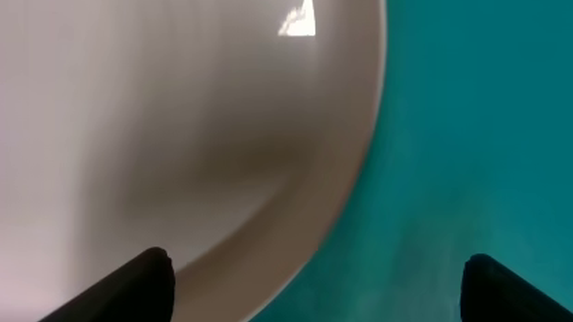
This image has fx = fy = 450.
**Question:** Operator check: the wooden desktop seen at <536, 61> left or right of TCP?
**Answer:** No wooden desktop in view.

**Question:** Do you see a plate anywhere?
**Answer:** Yep.

